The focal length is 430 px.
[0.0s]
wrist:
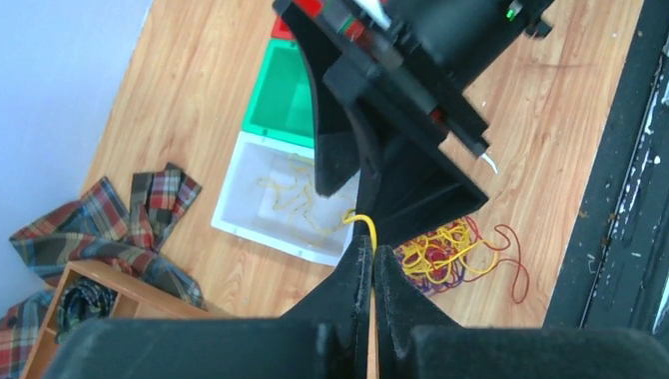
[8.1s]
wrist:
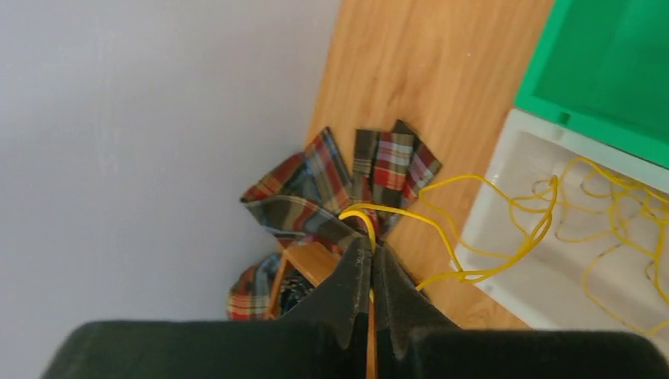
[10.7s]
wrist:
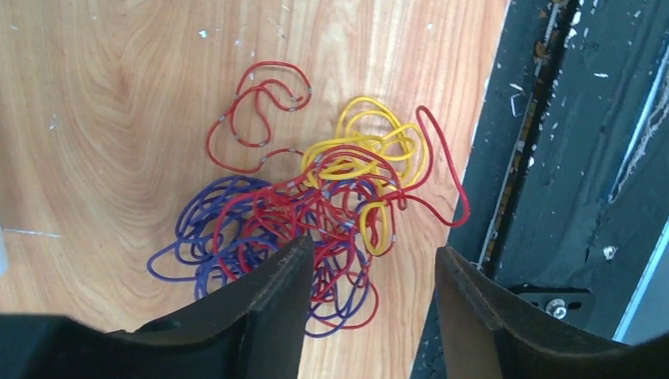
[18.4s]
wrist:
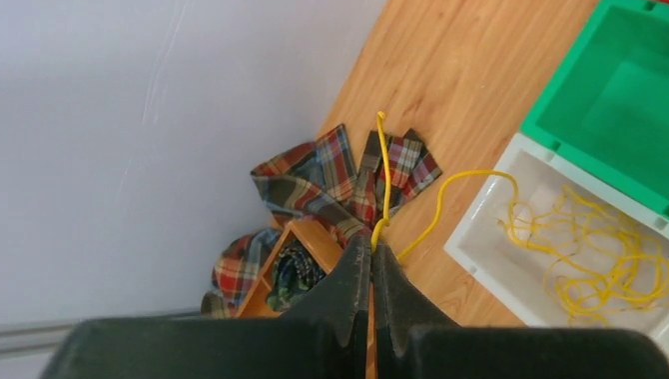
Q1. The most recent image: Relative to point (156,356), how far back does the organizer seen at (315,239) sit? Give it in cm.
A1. The organizer seen at (315,239) is farther by 48.8cm.

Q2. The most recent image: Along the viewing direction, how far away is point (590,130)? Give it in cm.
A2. About 36.4cm from the camera.

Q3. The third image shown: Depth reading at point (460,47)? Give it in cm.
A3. 20.9cm, roughly.

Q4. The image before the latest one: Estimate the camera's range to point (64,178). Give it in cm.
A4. About 20.6cm from the camera.

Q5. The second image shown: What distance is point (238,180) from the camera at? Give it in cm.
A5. The depth is 55.6cm.

